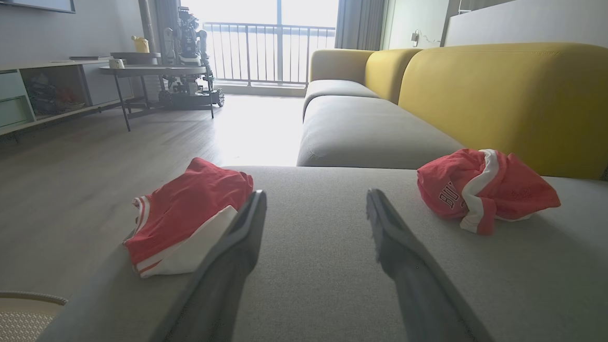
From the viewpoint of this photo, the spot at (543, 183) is 33.5 centimeters away.
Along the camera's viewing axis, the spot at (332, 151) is 75.8 centimeters out.
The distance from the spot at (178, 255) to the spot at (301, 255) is 13.9 centimeters.
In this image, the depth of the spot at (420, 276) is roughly 6.5 centimeters.
